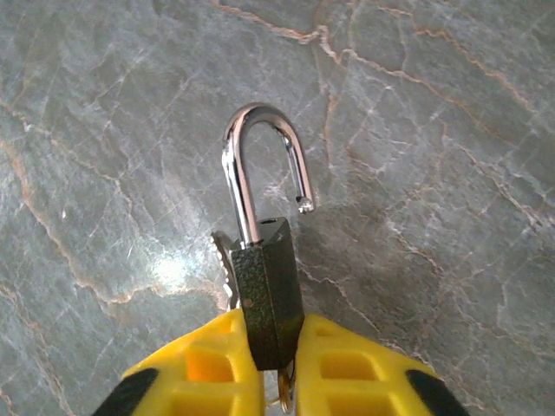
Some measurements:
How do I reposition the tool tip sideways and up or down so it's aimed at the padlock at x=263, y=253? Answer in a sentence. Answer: The end effector points straight at the padlock at x=263, y=253 after shifting 0.00 m to the left and 0.03 m up.
